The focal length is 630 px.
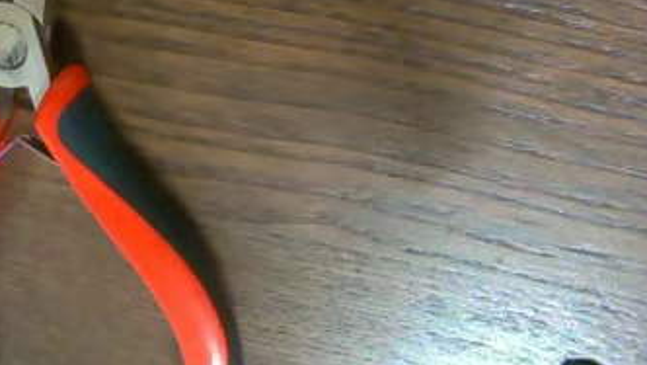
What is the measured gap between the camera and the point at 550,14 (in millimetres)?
115

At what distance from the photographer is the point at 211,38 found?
113 mm

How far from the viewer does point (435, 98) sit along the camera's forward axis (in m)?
0.12

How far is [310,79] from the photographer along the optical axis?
0.384 ft

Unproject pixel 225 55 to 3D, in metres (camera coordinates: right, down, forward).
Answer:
(-0.018, -0.023, 0.115)

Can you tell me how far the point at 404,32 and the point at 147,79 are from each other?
48 mm

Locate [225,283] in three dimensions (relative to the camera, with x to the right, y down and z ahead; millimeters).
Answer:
(-21, 21, 132)

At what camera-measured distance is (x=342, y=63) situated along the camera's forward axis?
116 millimetres

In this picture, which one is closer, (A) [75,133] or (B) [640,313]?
(A) [75,133]

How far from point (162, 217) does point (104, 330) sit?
3.4cm

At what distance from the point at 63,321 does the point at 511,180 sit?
98mm

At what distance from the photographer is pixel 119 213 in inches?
4.60

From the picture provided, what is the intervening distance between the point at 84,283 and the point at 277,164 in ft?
0.16

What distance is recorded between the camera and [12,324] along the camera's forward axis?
0.14 meters

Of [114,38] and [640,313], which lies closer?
[114,38]

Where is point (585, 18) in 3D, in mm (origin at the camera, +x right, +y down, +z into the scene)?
(45, -29, 115)

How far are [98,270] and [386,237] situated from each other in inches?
2.39

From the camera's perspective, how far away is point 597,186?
0.416ft

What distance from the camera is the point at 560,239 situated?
0.13 metres

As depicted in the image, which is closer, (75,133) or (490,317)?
(75,133)
